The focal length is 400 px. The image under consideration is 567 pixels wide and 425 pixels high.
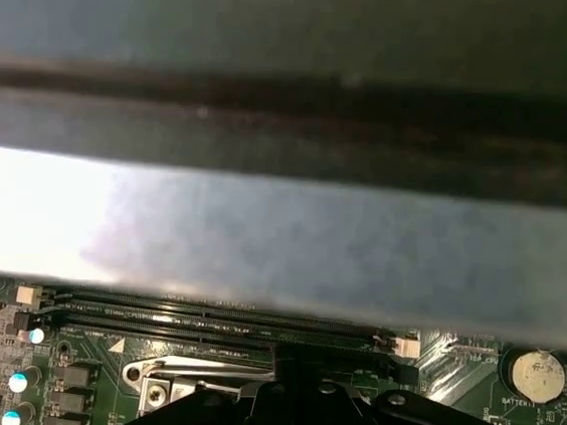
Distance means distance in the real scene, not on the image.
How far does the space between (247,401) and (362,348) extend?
69 millimetres

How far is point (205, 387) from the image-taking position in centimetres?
16.2

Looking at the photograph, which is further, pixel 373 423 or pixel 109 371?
pixel 109 371

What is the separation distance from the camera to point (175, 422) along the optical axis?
0.307 feet

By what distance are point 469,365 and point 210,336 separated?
10.8cm

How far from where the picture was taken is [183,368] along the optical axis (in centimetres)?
16.5

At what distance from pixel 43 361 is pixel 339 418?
0.139 meters

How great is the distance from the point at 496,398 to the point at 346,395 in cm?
9.3

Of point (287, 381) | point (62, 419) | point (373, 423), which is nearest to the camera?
point (373, 423)

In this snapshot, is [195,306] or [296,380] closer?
[296,380]

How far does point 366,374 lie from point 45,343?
13.8 cm

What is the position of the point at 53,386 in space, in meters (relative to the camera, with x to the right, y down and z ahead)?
(-0.099, 0.075, 0.167)

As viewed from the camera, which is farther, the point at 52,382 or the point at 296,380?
the point at 52,382

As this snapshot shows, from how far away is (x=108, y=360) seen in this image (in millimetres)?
168

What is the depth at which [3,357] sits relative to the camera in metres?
0.169

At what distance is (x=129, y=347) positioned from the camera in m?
0.169

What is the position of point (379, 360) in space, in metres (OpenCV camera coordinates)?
(0.038, 0.059, 0.161)

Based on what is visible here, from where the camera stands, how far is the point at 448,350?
166 millimetres

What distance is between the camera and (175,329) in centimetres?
16.8

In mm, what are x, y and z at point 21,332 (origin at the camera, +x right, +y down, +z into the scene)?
(-114, 52, 169)

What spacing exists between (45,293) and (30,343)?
0.094 ft

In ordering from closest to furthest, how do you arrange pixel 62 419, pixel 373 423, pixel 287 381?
pixel 373 423 → pixel 287 381 → pixel 62 419

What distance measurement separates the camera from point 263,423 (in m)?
0.093
